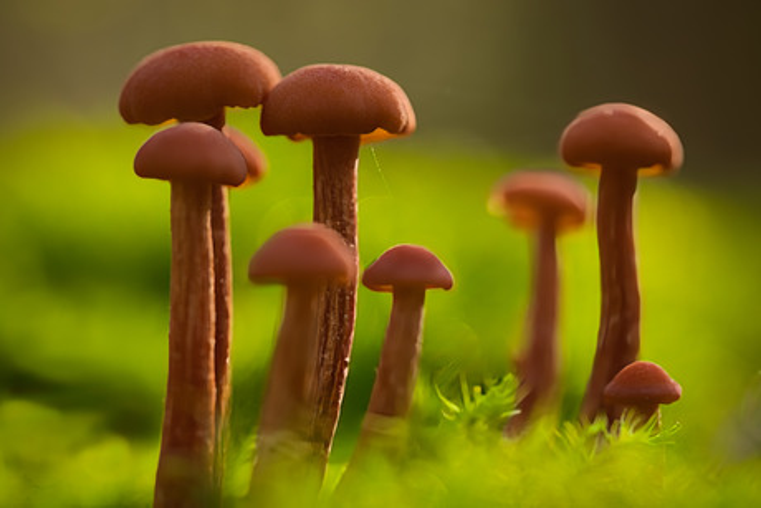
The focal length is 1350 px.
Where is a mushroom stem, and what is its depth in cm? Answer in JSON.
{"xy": [220, 313], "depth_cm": 18.3}
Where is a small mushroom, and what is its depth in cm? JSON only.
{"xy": [205, 101], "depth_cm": 17.0}
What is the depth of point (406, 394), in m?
0.180
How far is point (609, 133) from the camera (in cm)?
18.2
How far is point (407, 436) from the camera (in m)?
0.174
